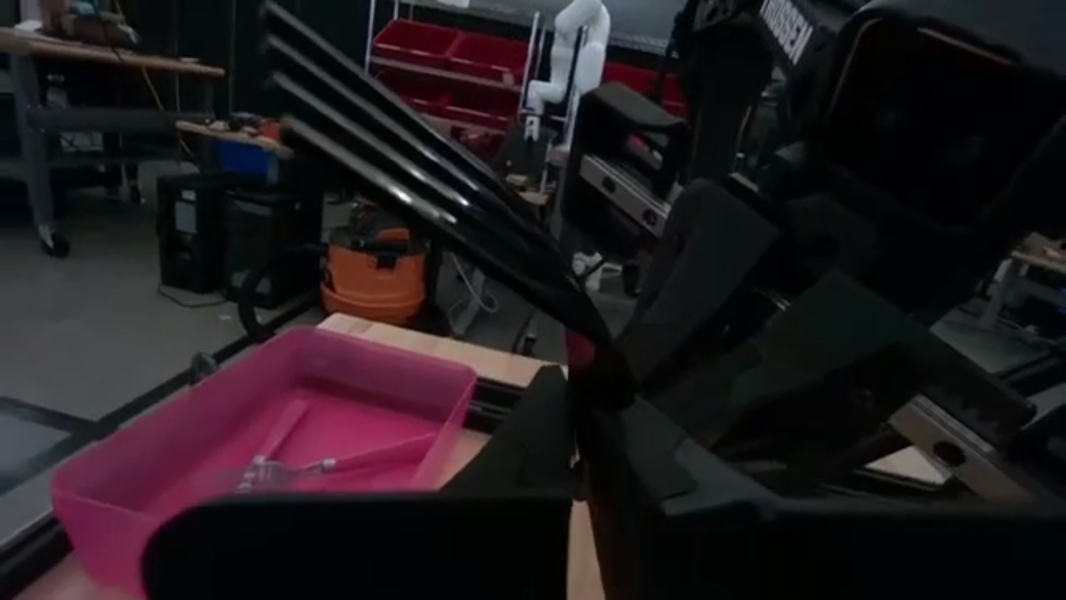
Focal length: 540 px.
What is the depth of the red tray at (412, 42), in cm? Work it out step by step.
Physical size ≈ 50.7 cm
Edges: (377, 35), (451, 50)
Apparent size = √((451 - 377)² + (50 - 35)²) = 76 px
Distance = focal length × physical size / apparent size = 540 × 50.7 / 76 = 360.2 cm
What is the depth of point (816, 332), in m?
0.122
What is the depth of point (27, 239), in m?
2.751
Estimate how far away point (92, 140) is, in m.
3.096
